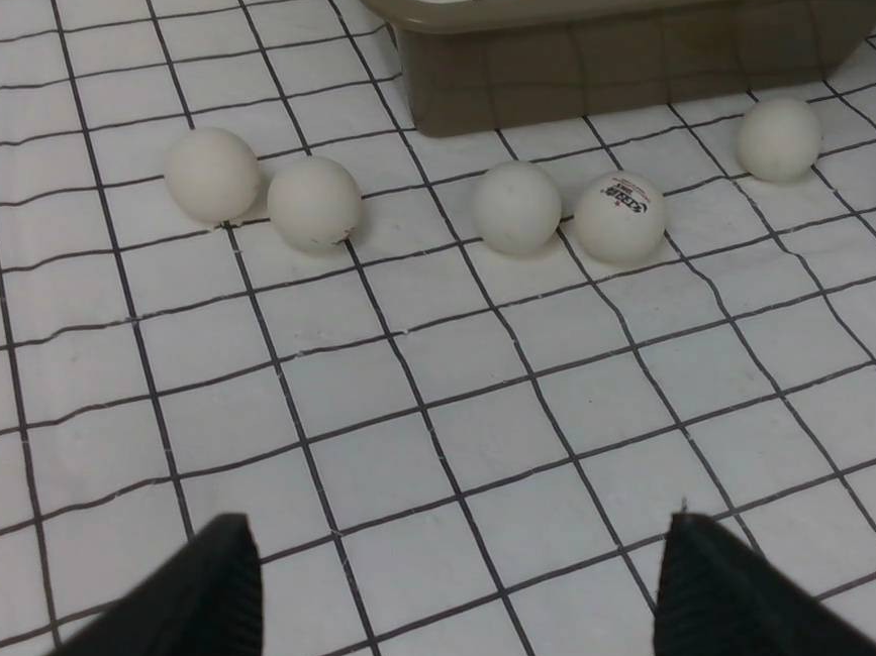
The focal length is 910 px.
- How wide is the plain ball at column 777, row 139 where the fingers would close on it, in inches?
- 1.5 in or so.
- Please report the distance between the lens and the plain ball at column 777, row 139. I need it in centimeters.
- Roughly 44.4 cm from the viewpoint.
